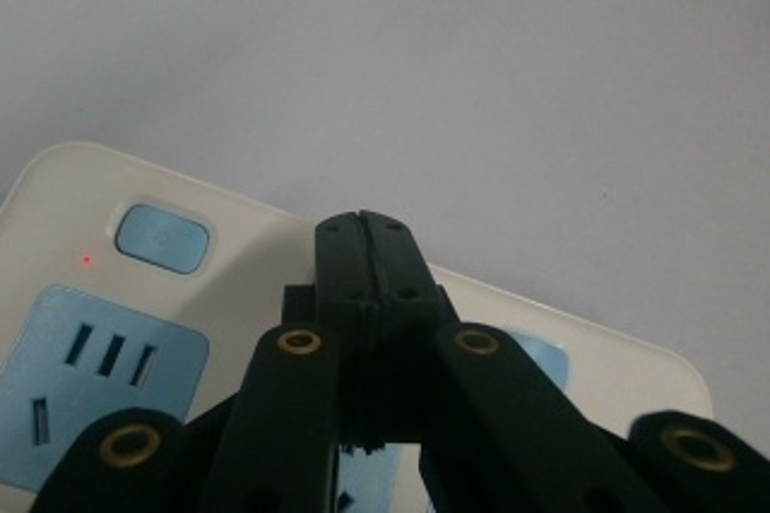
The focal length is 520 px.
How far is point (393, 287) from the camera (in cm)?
8.1
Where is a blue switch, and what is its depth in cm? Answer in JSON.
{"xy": [162, 237], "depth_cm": 10.9}
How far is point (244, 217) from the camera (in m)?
0.115
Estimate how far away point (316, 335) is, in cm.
7.3
